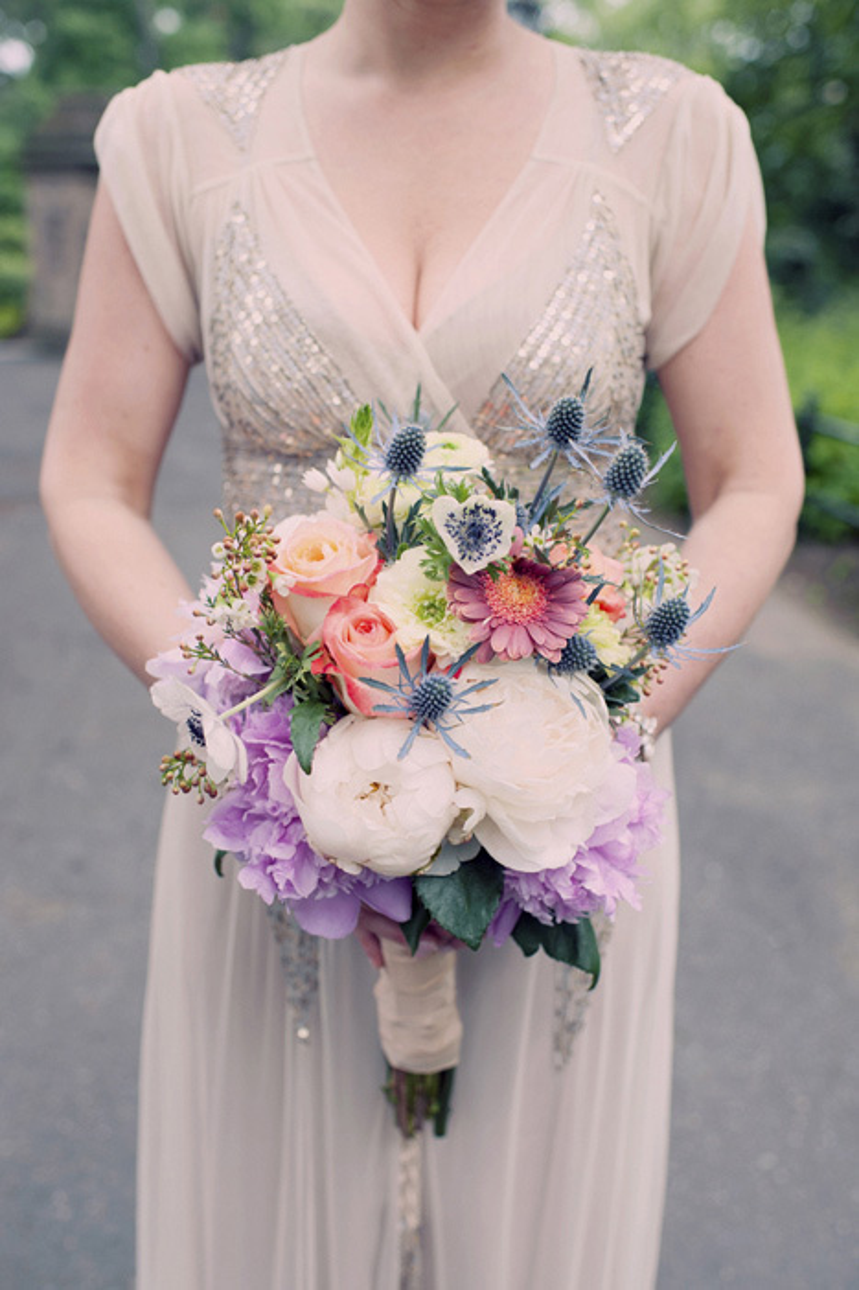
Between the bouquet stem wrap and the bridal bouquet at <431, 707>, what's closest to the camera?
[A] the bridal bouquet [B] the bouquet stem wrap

A

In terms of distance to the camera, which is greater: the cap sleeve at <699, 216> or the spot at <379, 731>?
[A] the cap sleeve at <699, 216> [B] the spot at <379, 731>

A

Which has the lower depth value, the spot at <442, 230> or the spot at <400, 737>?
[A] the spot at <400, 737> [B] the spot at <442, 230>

A

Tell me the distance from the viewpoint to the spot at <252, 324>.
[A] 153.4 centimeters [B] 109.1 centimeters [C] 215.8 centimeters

B

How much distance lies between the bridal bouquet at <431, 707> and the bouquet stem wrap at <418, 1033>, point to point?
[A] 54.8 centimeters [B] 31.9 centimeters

B

